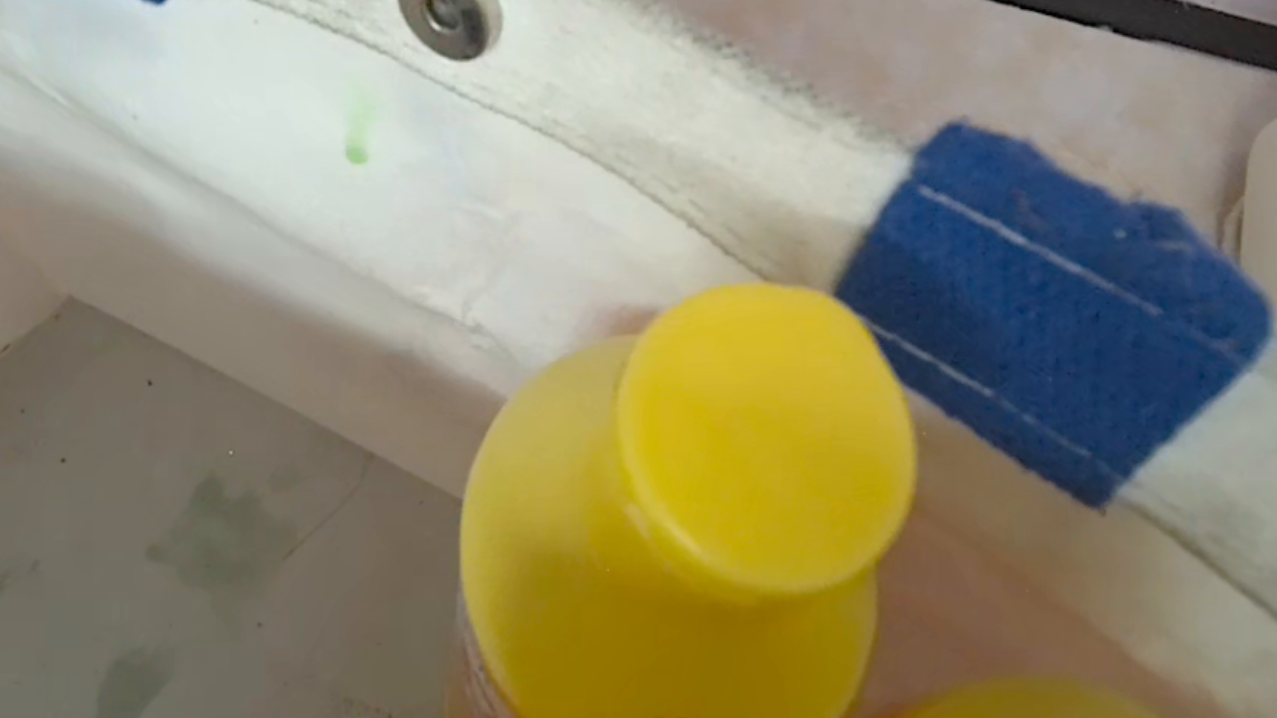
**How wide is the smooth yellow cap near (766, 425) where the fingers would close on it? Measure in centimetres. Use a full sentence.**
The smooth yellow cap near (766, 425) is roughly 2.9 centimetres across.

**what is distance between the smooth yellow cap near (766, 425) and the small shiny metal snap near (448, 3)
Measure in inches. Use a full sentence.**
The vector from the smooth yellow cap near (766, 425) to the small shiny metal snap near (448, 3) has a length of 2.6 inches.

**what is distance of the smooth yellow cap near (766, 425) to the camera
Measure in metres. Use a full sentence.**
Looking through the camera, the smooth yellow cap near (766, 425) is about 0.099 metres away.

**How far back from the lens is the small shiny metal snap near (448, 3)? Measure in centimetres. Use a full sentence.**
From where the picture was taken, the small shiny metal snap near (448, 3) is about 13.4 centimetres away.

